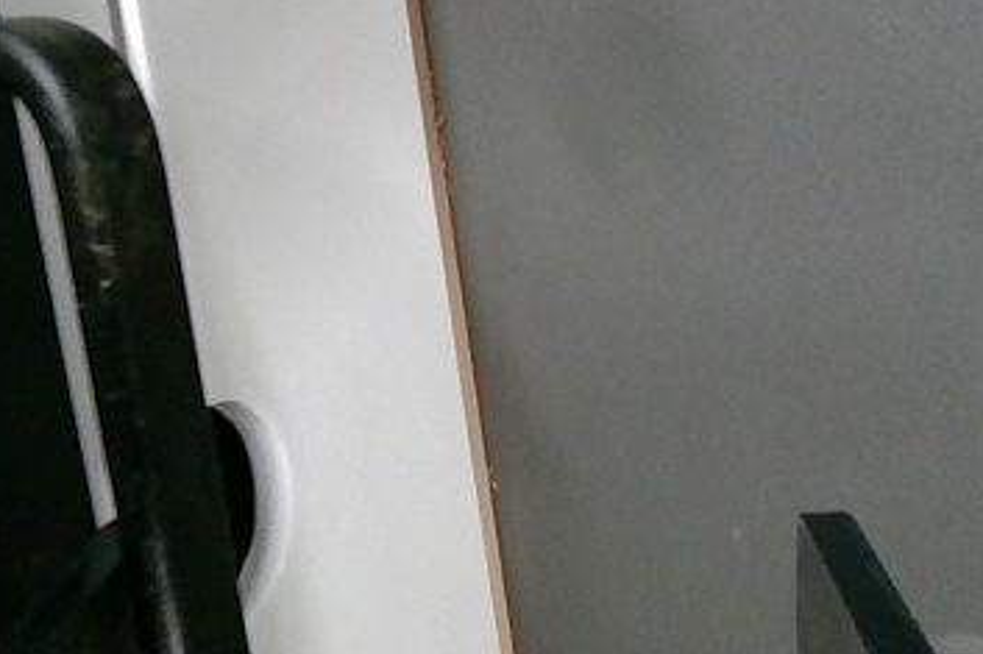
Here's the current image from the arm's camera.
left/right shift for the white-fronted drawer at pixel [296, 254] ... 4.4 cm to the left
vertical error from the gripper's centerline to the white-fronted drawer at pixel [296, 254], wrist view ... 4.1 cm up
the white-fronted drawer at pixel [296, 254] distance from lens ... 22.6 cm
